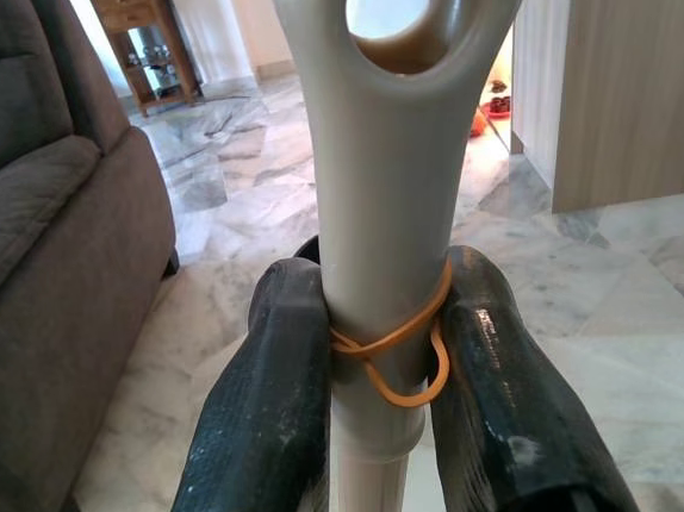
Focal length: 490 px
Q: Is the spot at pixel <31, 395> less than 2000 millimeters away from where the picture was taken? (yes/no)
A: Yes
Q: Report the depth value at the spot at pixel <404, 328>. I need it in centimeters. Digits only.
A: 7.7
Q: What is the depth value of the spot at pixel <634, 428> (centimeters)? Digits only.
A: 88.5
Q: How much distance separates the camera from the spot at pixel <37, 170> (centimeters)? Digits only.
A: 93.9
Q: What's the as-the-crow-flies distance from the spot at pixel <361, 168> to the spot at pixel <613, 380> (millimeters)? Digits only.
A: 1070
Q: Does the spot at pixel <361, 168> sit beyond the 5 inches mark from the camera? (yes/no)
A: No
